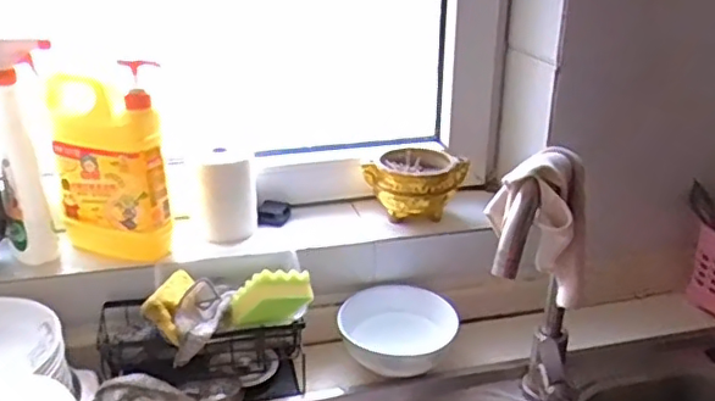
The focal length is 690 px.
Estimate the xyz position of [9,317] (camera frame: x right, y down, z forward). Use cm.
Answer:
(-37.0, 12.5, 74.6)

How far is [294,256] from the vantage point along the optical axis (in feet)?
2.80

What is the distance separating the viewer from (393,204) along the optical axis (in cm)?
90.9

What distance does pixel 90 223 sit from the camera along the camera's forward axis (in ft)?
2.73

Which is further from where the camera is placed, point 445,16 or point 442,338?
point 445,16

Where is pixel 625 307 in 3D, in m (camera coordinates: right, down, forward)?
(0.400, 0.161, 1.026)

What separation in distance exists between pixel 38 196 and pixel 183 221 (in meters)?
0.18

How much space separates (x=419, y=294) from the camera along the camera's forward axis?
2.944ft

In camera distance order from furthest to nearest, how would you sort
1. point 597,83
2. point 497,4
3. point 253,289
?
point 597,83
point 497,4
point 253,289

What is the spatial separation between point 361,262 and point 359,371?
14.0 cm

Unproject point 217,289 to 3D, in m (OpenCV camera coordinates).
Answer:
(-0.166, 0.106, 0.830)

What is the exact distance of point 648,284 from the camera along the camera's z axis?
1009mm

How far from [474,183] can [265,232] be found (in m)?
0.34

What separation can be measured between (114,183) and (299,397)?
1.089ft

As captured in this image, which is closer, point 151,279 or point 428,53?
point 151,279

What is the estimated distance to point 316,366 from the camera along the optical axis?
870mm

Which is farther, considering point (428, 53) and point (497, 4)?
point (428, 53)

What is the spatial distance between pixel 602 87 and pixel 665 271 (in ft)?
1.00

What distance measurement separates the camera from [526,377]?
0.85m

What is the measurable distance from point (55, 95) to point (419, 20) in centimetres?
55.1

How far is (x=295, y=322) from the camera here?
0.80 m

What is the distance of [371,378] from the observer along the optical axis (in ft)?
2.79

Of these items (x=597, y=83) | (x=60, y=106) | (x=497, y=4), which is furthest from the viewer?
(x=597, y=83)
